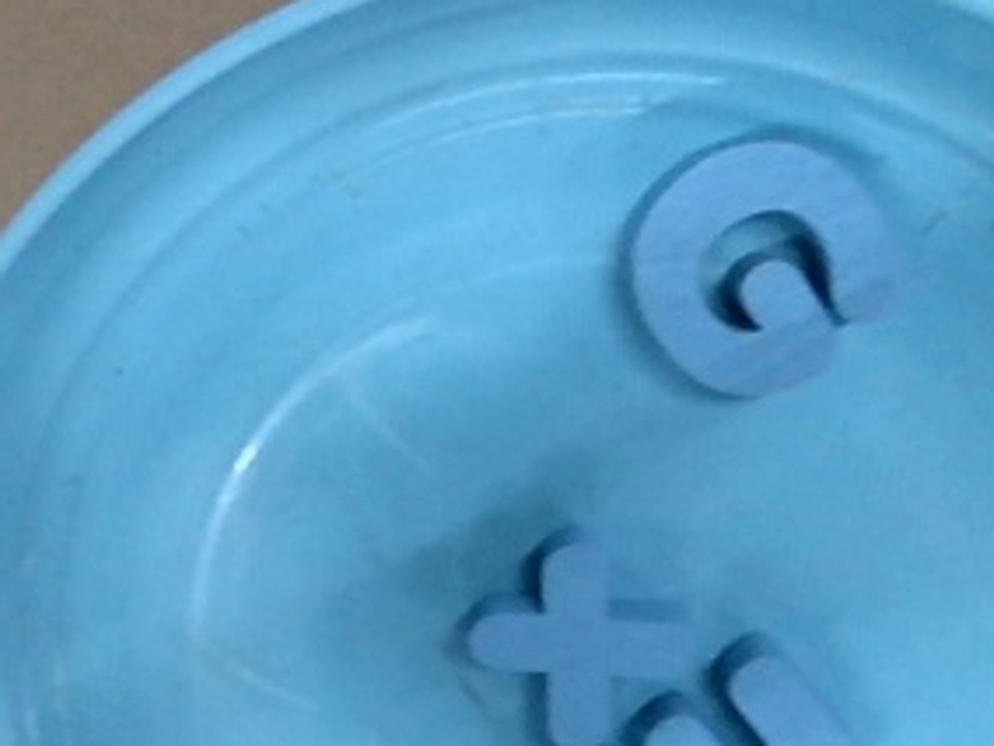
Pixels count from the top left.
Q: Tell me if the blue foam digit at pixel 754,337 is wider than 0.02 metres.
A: yes
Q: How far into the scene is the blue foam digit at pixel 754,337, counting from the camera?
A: 17.4 centimetres
